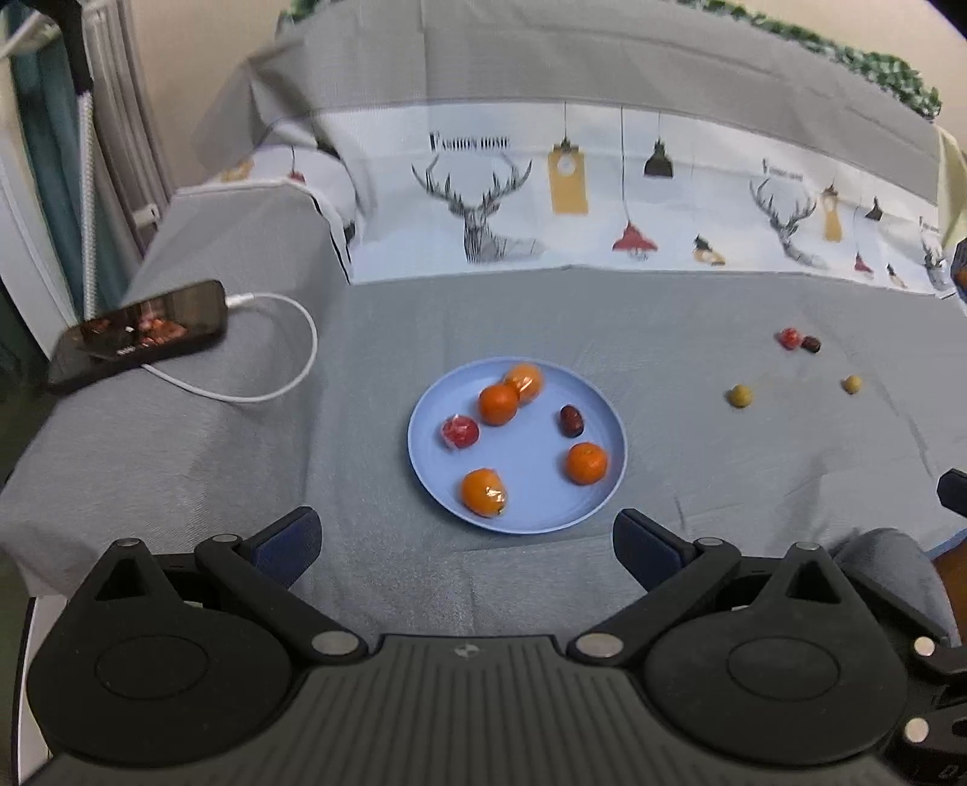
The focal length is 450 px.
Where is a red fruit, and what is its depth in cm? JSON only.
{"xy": [461, 431], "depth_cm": 39.7}
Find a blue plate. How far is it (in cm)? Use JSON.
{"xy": [599, 490], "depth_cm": 37.3}
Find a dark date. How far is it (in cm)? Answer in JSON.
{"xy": [570, 421], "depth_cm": 41.6}
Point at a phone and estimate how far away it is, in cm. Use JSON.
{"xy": [139, 333], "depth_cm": 26.5}
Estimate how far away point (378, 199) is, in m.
0.61
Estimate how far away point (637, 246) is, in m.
0.65
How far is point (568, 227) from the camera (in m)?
0.66
